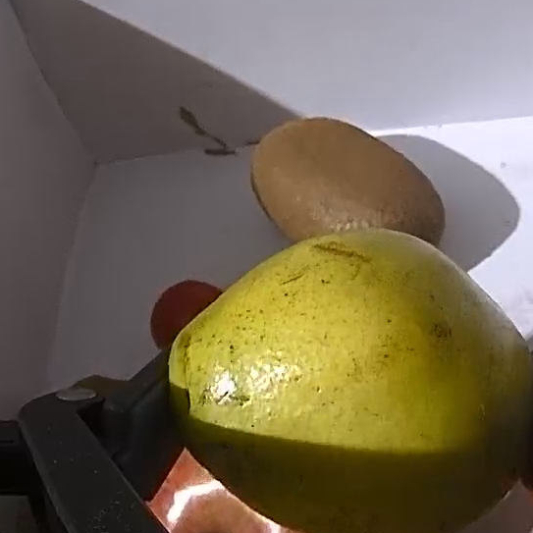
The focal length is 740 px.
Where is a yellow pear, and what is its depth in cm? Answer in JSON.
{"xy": [357, 390], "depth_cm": 10.4}
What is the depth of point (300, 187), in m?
0.231
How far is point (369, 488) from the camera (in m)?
0.104
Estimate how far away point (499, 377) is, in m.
0.111
